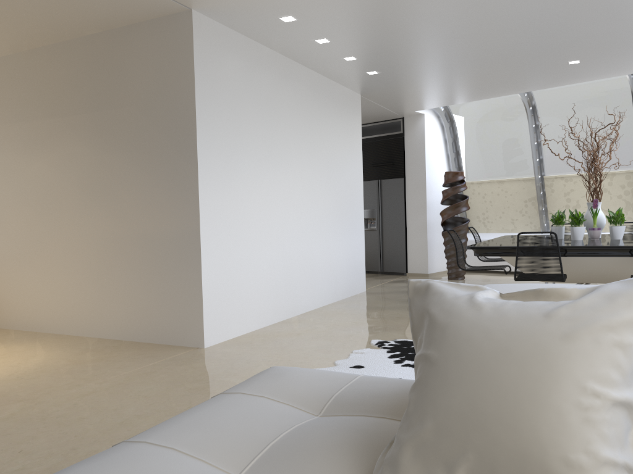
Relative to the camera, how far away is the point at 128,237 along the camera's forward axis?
16.7 feet

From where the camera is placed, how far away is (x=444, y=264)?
10.2 metres

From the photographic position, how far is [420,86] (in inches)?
300

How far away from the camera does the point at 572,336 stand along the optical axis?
103 cm

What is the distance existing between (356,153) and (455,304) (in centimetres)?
677

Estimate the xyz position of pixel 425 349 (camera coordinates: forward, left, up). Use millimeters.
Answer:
(1227, -244, -252)

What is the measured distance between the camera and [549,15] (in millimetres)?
5033

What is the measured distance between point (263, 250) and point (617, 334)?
4713 millimetres

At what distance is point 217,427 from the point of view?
62.9 inches

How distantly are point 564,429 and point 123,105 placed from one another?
489 centimetres

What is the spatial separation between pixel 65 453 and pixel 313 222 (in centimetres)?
436

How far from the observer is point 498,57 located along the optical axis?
6.35 metres

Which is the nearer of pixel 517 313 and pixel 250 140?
pixel 517 313

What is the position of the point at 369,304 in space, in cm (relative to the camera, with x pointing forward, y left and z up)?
(687, -66, -85)

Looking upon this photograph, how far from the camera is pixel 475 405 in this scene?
1.05 m

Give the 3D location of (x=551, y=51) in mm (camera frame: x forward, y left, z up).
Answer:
(6171, -2641, 2091)

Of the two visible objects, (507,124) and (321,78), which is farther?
(507,124)

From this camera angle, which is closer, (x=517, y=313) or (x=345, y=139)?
(x=517, y=313)

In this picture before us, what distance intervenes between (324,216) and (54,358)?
3525mm

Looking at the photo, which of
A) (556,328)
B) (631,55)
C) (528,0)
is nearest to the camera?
(556,328)

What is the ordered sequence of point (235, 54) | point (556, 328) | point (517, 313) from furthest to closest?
point (235, 54), point (517, 313), point (556, 328)

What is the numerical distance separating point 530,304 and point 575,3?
15.1ft

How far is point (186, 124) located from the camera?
4720mm
